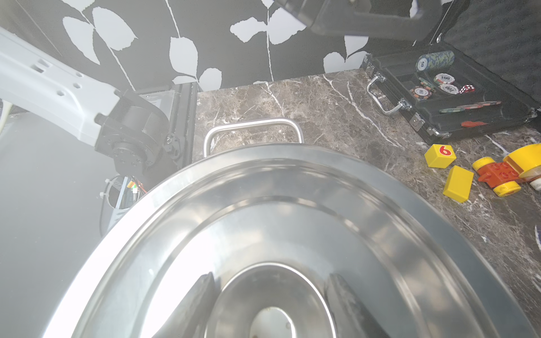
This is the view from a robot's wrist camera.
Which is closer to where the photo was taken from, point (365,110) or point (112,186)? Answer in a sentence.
Point (112,186) sits closer.

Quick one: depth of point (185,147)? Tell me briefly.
Roughly 396 mm from the viewpoint.

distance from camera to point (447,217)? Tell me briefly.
Estimated at 292 mm.

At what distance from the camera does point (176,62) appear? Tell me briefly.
475 mm from the camera.

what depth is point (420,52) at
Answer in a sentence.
It's 505 mm away.

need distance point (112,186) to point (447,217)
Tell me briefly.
Approximately 565 mm.

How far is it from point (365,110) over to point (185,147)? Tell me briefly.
roughly 408 mm

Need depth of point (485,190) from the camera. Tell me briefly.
Maybe 310 mm.

